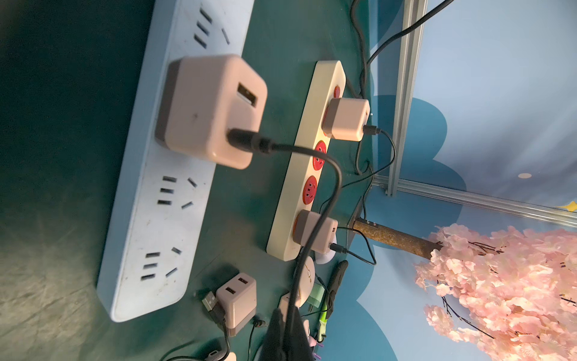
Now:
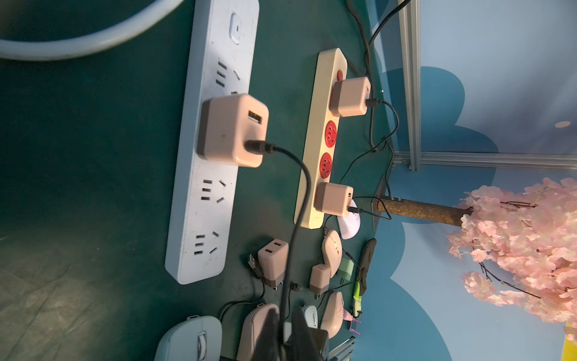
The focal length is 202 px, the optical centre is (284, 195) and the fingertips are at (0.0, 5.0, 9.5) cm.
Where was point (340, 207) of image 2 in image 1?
[322, 245]
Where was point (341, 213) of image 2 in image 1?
[323, 251]
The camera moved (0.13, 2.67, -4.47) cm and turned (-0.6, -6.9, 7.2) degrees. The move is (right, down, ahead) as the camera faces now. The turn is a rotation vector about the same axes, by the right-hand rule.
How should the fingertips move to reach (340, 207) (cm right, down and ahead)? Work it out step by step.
Same point in image 1: (322, 245)
Lens distortion: small, but non-square pixels can throw off triangulation
Estimated depth ≈ 27.1 cm
Right of the camera = (x − centre x) × depth / focal length = (340 − 284) × 27.1 / 202 = 7.5 cm
Down from the camera = (y − centre y) × depth / focal length = (207 − 195) × 27.1 / 202 = 1.6 cm
From the fingertips = (right, down, depth) − fingertips = (7.5, 1.6, 27.1) − (0.0, 5.0, 9.5) = (7.5, -3.4, 17.6) cm
If I closed now, would that point be between the fingertips? no
